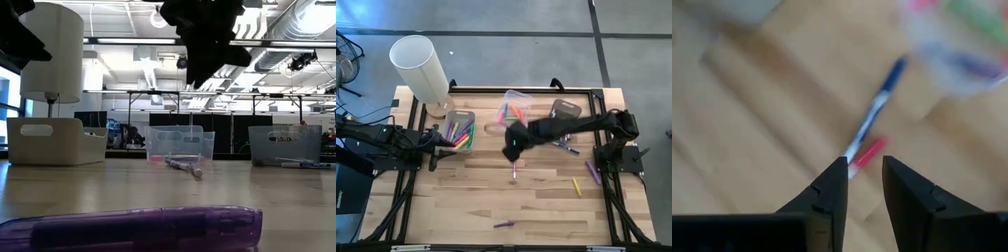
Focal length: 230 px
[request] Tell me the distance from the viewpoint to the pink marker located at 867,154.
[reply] From the lens, the pink marker located at 867,154 is about 9.5 inches away.
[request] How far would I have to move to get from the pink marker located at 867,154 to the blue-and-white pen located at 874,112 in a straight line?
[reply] Straight-line distance, the pink marker located at 867,154 to the blue-and-white pen located at 874,112: 1.8 inches.
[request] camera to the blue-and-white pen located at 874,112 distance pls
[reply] In this image, the depth of the blue-and-white pen located at 874,112 is roughly 9.5 inches.
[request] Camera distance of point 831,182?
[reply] The estimated depth of point 831,182 from the camera is 3.0 inches.
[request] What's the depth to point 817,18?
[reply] Along the camera's viewing axis, point 817,18 is 10.4 inches out.
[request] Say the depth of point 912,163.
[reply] The camera depth at point 912,163 is 9.5 inches.
